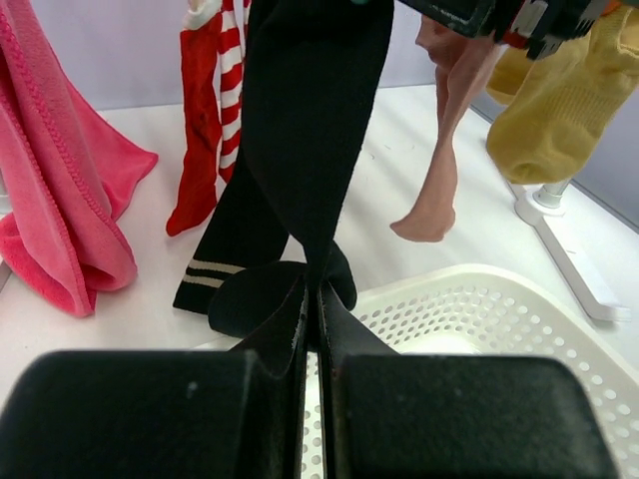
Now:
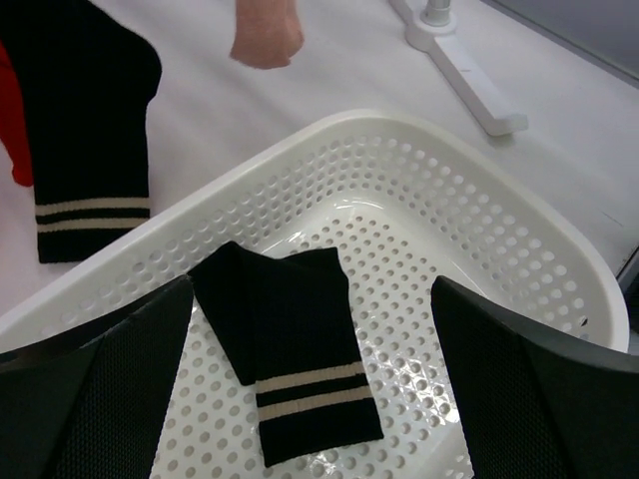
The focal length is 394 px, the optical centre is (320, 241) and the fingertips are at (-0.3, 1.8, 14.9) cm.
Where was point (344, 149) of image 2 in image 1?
[464, 295]
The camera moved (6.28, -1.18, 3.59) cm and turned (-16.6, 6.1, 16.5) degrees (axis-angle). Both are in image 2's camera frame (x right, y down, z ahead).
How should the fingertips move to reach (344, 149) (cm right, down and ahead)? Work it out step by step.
Same point in image 1: (464, 295)
Lens distortion: small
Without the rotation = (464, 295) rotated by (16.6, -6.1, -16.5) degrees = (413, 145)
Shift in x = 413 − 344 = 69 px
Pixels from centre = 413 − 320 = 93 px
Depth = (focal length × move right − pixels from centre × move ahead) / shift = (394 × 6.28 − 93 × 3.59) / 69 = (2474.32 − 333.87) / 69 = 2140.45 / 69 = 31.0 cm
Right of the camera = (x − centre x) × depth / focal length = (344 − 320) × 31.0 / 394 = 1.9 cm
Down from the camera = (y − centre y) × depth / focal length = (149 − 241) × 31.0 / 394 = -7.2 cm
Offset = (right, down, depth) − fingertips = (1.9, -7.2, 31.0) − (-0.3, 1.8, 14.9) = (2.2, -9.0, 16.1) cm
Between the fingers? no
